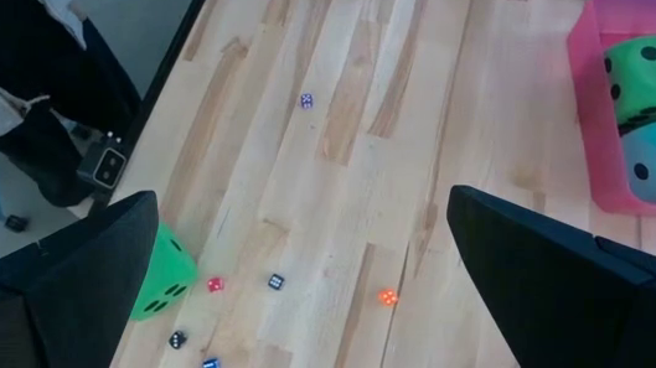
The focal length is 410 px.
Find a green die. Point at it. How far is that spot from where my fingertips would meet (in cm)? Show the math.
Where the fingertips would meet: pixel (312, 211), depth: about 10.9 cm
Green die: pixel (639, 60), depth: about 41.0 cm
Ahead = object depth - fingertip depth = 41.0 - 10.9 = 30.1 cm
Right of the fingertips: about 36.4 cm
Down from the fingertips: about -10.3 cm
Straight-line distance = sqrt(ahead^2 + right^2 + down^2) = sqrt(30.1^2 + 36.4^2 + (-10.3)^2) = 48.3 cm
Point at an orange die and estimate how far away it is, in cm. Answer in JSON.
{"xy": [388, 297], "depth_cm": 43.2}
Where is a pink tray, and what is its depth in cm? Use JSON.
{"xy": [625, 14], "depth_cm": 48.9}
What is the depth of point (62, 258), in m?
0.068
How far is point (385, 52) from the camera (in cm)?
54.3
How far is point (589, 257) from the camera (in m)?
0.067
